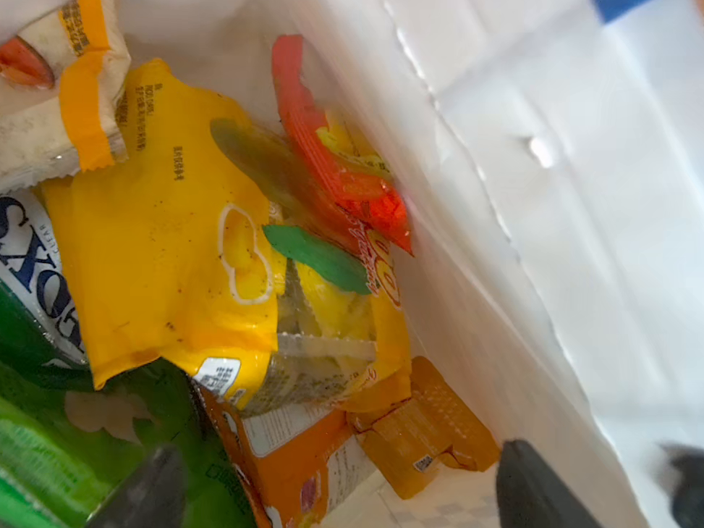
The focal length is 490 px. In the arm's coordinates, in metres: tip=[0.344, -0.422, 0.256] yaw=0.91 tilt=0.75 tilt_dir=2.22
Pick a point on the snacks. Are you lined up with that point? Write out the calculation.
Snacks: pixel (163, 243)
Going straight down, the gripper lands at: (280, 406)
Error right in the image ~ -0.043 m
Error up in the image ~ 0.052 m
Image right, in the arm's axes = (cos(yaw), sin(yaw)) = (cos(0.91), sin(0.91)) = (0.614, 0.790)
Image up, in the arm's axes = (-sin(yaw), cos(yaw)) = (-0.790, 0.614)
Move = error right * image right + error up * image up = -0.043 * (0.614, 0.790) + 0.052 * (-0.790, 0.614) = (-0.067, -0.002) m
New position = tip + move = (0.344, -0.422) + (-0.067, -0.002) = (0.277, -0.424) m
Length of the move = sqrt((-0.067)**2 + (-0.002)**2) = 0.067 m
Lined up (within 0.02 m)? 0.067 >= 0.02, so no
